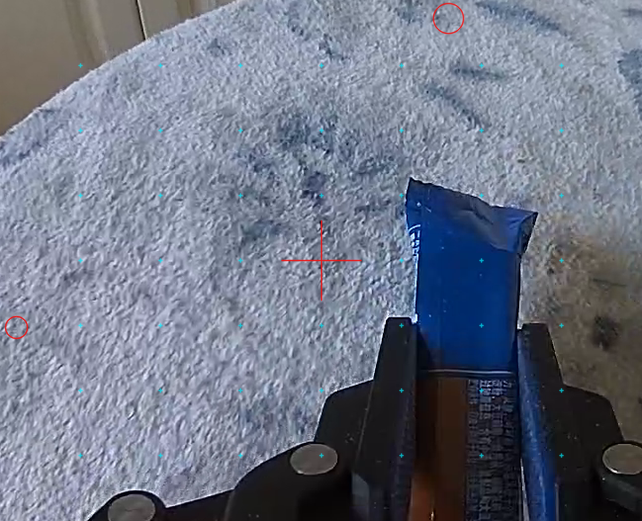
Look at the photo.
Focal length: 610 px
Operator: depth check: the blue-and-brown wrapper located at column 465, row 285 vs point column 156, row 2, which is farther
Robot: Point column 156, row 2 is further.
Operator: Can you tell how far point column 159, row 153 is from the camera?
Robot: I'd say 18.2 cm.
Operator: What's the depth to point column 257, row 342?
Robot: Approximately 15.0 cm.
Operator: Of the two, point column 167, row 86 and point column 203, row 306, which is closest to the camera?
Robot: Point column 203, row 306 is nearer.
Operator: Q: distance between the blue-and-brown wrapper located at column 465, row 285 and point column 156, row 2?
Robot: About 67.7 cm apart.
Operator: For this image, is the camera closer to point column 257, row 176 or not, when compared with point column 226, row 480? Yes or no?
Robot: no
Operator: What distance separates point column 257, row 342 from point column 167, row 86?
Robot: My estimate is 9.7 cm.
